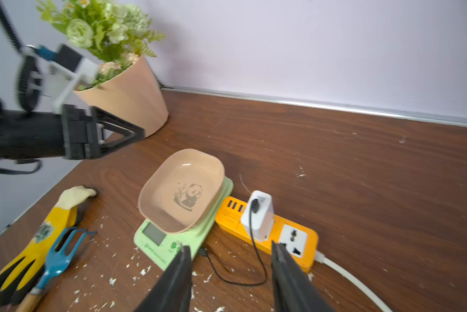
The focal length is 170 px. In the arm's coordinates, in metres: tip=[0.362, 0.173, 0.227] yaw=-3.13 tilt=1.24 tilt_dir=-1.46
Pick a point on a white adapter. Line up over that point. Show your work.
White adapter: at (262, 217)
Going straight down, the gripper lands at: (269, 305)
Error right in the image ≈ 0.013 m (measured in the arm's xy plane; from this camera angle, the point appears left of the landing spot)
Error up in the image ≈ 0.078 m
Image right, in the arm's axes = (cos(yaw), sin(yaw)) = (cos(-3.13), sin(-3.13)) = (-1.000, -0.012)
Image up, in the arm's axes = (-sin(yaw), cos(yaw)) = (0.012, -1.000)
Move = error right × image right + error up × image up = 0.013 × (-1.000, -0.012) + 0.078 × (0.012, -1.000) = (-0.012, -0.078) m
New position = tip + move = (0.362, 0.173) + (-0.012, -0.078) = (0.350, 0.095) m
Distance to move = √((-0.012)² + (-0.078)²) = 0.079 m
Lined up before moving (within 0.02 m)? 0.079 ≥ 0.02, so no
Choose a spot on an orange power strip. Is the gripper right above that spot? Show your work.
Orange power strip: at (232, 207)
Going straight down, the gripper lands at: (269, 305)
Error right in the image ≈ -0.040 m
Error up in the image ≈ 0.125 m
Image right, in the arm's axes = (cos(yaw), sin(yaw)) = (cos(-3.13), sin(-3.13)) = (-1.000, -0.012)
Image up, in the arm's axes = (-sin(yaw), cos(yaw)) = (0.012, -1.000)
Move = error right × image right + error up × image up = -0.040 × (-1.000, -0.012) + 0.125 × (0.012, -1.000) = (0.042, -0.125) m
New position = tip + move = (0.362, 0.173) + (0.042, -0.125) = (0.404, 0.048) m
Distance to move = √(0.042² + (-0.125)²) = 0.132 m
Lined up (within 0.02 m)? 0.132 ≥ 0.02, so no
